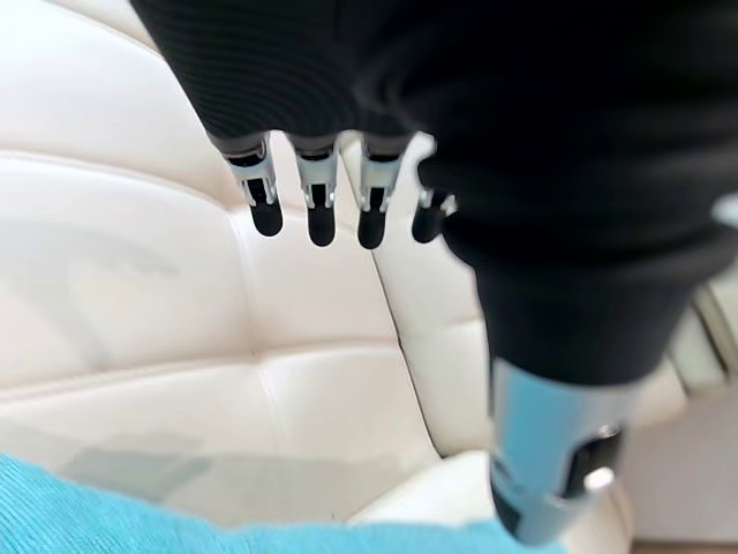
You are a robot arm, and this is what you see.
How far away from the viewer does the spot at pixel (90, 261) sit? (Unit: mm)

265 millimeters

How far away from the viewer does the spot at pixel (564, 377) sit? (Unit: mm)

61 millimeters

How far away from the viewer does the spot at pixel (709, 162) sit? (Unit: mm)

46 millimeters

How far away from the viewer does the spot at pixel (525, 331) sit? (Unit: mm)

60 millimeters

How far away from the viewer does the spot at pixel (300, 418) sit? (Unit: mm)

355 millimeters

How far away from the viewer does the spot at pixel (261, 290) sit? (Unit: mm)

374 millimeters

